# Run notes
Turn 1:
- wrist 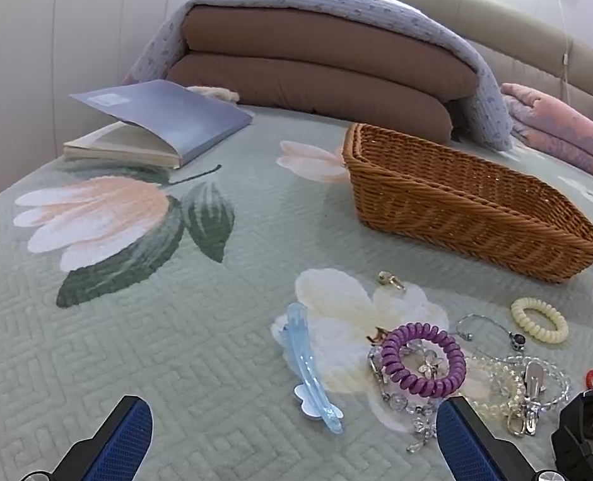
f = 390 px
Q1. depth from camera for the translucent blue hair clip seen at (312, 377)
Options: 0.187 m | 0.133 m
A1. 0.187 m

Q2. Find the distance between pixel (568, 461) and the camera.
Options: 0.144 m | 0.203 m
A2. 0.144 m

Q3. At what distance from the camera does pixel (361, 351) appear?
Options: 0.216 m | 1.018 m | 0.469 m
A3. 0.216 m

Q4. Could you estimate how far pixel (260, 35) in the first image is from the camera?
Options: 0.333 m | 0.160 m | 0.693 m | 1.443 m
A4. 0.693 m

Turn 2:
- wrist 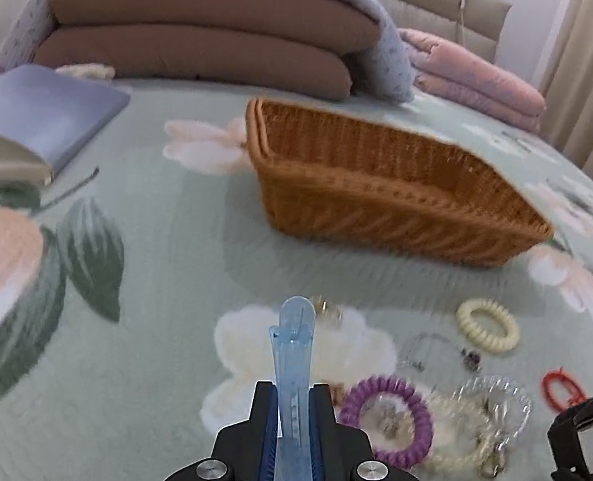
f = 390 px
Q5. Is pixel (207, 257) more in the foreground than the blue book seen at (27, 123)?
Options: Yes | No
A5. Yes

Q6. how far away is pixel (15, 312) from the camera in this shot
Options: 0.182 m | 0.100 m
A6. 0.182 m

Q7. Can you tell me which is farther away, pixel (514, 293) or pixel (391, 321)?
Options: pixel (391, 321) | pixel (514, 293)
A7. pixel (514, 293)

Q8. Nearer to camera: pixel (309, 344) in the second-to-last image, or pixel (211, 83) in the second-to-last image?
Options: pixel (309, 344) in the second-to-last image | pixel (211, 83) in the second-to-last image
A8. pixel (309, 344) in the second-to-last image

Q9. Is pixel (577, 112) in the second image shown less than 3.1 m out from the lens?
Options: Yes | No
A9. Yes

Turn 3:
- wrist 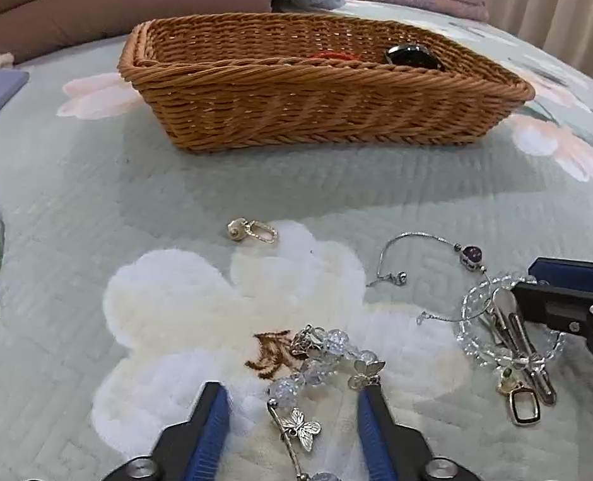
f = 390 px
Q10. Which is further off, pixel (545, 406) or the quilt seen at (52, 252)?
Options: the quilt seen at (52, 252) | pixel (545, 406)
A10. the quilt seen at (52, 252)

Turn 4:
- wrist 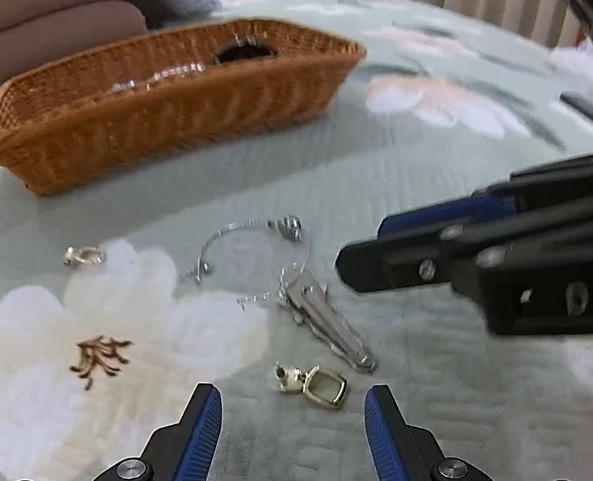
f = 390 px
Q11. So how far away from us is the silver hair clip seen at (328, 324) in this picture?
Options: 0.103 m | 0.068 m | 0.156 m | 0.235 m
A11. 0.156 m

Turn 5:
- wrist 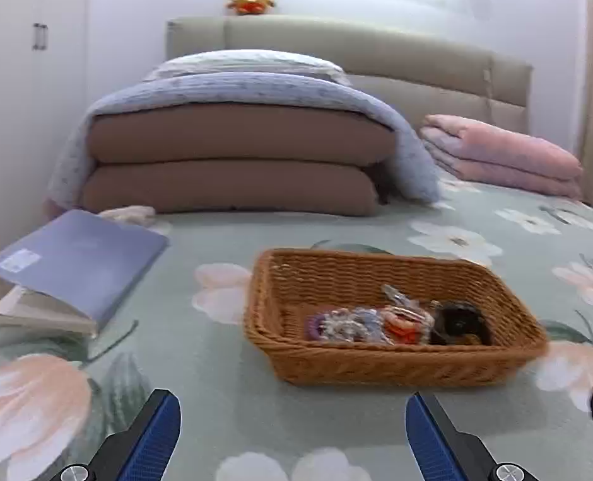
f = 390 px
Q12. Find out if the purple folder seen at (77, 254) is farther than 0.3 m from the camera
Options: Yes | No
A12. Yes

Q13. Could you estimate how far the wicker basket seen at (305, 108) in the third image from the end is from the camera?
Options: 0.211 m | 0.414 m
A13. 0.211 m

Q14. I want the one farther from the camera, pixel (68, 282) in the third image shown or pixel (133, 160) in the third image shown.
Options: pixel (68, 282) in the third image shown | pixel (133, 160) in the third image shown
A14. pixel (133, 160) in the third image shown

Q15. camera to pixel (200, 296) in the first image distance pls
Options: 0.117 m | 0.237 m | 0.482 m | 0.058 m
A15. 0.237 m

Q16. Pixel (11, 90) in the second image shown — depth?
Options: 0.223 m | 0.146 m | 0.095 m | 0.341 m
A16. 0.341 m

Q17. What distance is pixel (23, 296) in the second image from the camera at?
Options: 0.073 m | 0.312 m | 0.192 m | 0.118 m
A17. 0.192 m

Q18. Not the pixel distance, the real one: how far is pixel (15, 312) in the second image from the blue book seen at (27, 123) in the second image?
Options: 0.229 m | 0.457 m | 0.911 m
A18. 0.229 m

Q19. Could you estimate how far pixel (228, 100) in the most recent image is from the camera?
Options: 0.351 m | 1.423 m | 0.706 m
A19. 0.706 m

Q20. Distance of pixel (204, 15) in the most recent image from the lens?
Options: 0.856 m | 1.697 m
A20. 1.697 m

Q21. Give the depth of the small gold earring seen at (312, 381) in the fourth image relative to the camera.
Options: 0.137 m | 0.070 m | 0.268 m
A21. 0.137 m

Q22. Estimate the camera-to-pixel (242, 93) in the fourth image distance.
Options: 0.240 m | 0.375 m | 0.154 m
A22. 0.240 m

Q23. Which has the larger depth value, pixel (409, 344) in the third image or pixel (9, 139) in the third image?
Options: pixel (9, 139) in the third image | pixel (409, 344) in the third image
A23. pixel (9, 139) in the third image

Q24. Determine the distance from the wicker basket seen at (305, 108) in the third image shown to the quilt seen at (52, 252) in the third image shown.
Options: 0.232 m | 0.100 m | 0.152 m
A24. 0.152 m

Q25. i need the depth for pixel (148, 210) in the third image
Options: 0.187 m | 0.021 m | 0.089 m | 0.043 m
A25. 0.187 m

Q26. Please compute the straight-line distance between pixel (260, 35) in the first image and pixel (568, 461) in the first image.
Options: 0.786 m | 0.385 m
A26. 0.786 m

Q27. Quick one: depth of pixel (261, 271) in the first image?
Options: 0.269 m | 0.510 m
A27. 0.269 m

